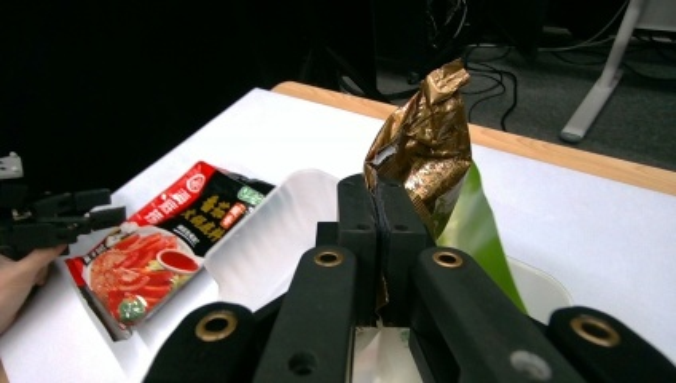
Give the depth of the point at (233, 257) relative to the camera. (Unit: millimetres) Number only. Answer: 294
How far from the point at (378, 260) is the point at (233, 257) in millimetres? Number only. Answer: 234
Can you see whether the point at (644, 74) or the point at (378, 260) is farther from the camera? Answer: point at (644, 74)
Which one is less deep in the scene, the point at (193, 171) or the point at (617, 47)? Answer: point at (193, 171)
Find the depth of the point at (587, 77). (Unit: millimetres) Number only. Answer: 1484
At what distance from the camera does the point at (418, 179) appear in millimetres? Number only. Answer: 121
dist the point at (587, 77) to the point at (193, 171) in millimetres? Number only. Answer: 1696
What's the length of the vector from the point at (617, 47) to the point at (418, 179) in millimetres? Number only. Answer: 1610
